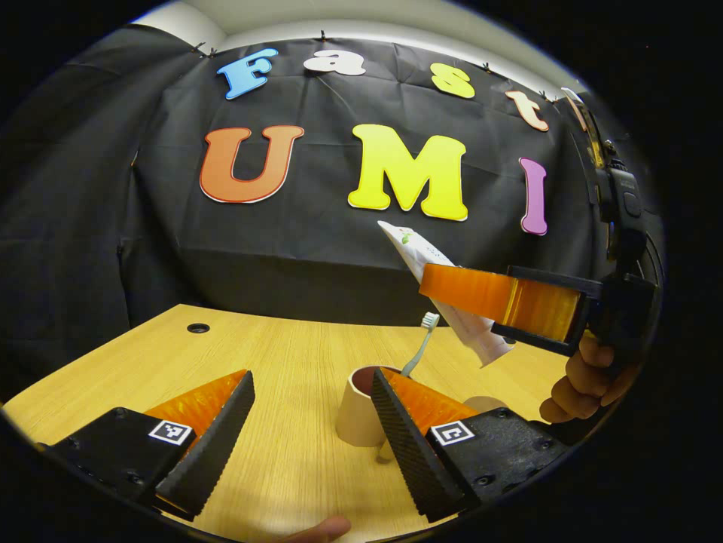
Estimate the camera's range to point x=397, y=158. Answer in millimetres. About 600 millimetres.
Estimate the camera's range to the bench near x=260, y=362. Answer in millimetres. About 350 millimetres.
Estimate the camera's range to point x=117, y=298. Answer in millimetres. About 422 millimetres.
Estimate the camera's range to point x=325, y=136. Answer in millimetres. About 565 millimetres.
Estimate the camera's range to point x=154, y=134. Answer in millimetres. About 411 millimetres.
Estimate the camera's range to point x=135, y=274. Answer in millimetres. About 484 millimetres.
